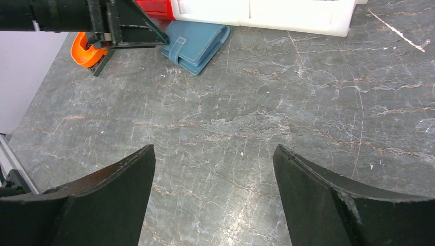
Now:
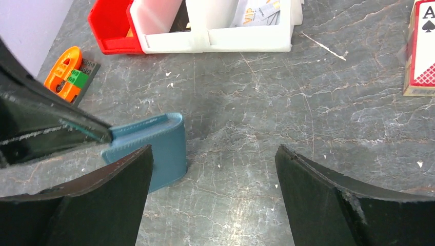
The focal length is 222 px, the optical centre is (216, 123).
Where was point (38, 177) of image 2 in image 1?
[61, 131]
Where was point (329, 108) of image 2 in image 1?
[388, 110]
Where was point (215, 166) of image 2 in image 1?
[237, 153]
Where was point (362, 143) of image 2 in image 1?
[426, 159]
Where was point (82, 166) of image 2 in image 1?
[102, 129]
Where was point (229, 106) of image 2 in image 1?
[263, 89]
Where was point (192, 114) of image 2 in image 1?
[220, 92]
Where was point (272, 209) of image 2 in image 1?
hidden
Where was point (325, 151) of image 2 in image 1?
[374, 160]
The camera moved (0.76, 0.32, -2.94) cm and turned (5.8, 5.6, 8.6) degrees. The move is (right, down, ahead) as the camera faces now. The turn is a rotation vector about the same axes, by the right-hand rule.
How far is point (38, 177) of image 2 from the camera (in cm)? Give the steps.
Same point in image 1: (61, 131)
Lens distortion: small
Corrected for the turn = (61, 131) rotated by (-5.8, -5.6, -8.6) degrees = (29, 182)
Disparity in x = 29 - 38 = -9 px, too small to triangulate
Estimated depth: about 44.8 cm
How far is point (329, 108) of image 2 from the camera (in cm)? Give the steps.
Same point in image 1: (388, 110)
Lens distortion: small
Corrected for the turn = (388, 110) rotated by (-5.8, -5.6, -8.6) degrees = (353, 110)
Disparity in x = 353 - 329 = 24 px
Pixels from centre = 353 - 216 = 137 px
Depth = (focal length * move right - pixels from centre * move ahead) / disparity = (222 * 0.76 - 137 * (-2.94)) / 24 = (168.72 - (-402.78)) / 24 = 571.5 / 24 = 23.8 cm
